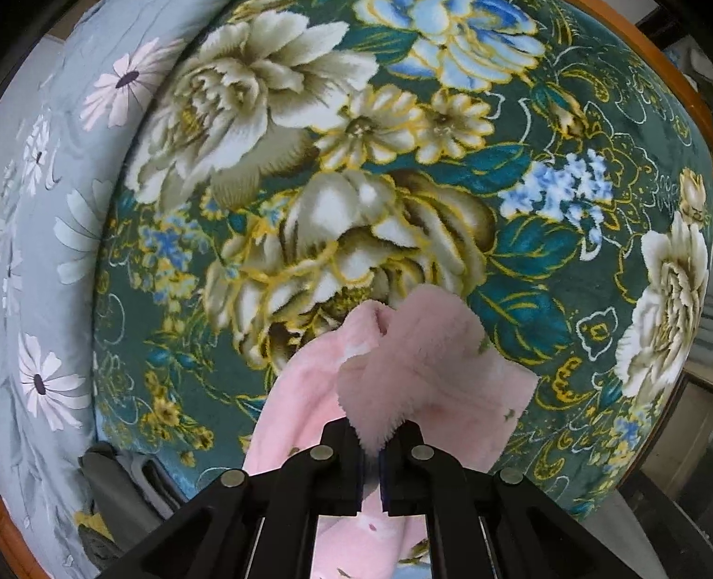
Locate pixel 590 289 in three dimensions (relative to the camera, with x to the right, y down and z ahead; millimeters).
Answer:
(208, -4, 193)

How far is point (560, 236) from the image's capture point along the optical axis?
193 millimetres

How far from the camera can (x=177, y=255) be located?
0.221m

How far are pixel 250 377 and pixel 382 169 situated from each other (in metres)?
0.204

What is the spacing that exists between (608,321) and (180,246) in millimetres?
403

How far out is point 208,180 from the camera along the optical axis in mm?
208

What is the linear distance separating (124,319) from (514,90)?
1.448 feet

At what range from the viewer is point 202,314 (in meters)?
0.225

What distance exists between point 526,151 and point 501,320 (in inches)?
5.70

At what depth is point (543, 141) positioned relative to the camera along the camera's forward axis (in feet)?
0.615

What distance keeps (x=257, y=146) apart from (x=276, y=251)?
0.091m

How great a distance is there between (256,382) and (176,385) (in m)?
0.097

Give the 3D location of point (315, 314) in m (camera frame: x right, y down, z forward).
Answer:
(-0.031, 0.019, 0.218)

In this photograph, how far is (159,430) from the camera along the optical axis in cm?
24.9

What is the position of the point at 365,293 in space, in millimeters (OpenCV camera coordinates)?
(7, 3, 213)

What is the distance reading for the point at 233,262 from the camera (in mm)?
216

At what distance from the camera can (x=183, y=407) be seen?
0.244m

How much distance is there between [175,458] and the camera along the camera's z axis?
254mm
